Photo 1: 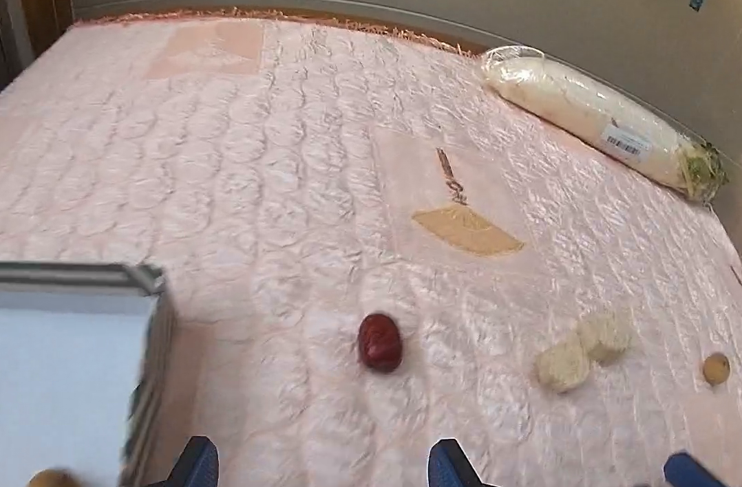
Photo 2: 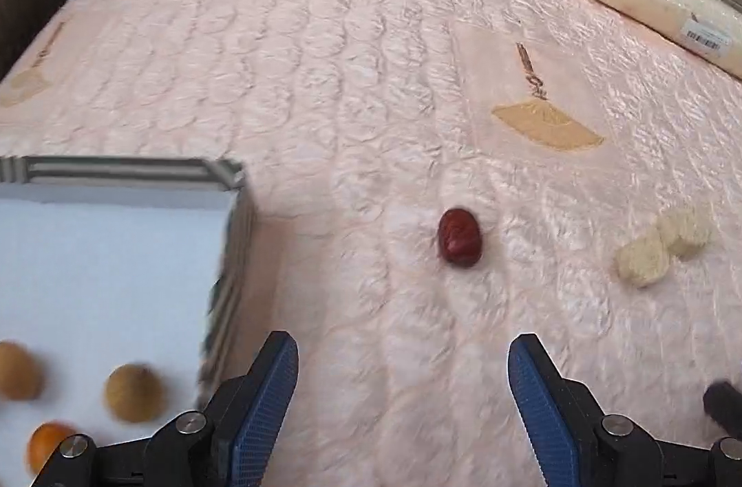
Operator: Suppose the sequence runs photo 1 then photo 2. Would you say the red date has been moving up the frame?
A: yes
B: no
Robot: A: yes
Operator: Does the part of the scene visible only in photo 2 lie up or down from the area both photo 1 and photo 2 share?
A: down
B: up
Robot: A: down
